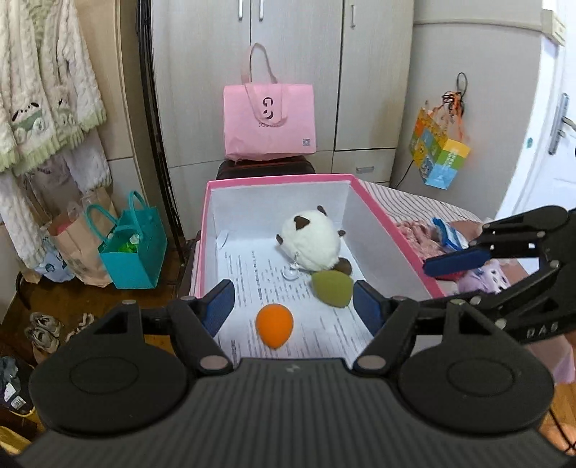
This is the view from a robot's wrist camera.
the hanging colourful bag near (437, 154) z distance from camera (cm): 79
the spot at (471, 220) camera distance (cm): 50
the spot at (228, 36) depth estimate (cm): 75
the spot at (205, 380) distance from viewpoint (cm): 5
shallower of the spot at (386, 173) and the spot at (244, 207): spot at (244, 207)
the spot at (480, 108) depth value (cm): 68
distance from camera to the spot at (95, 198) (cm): 88
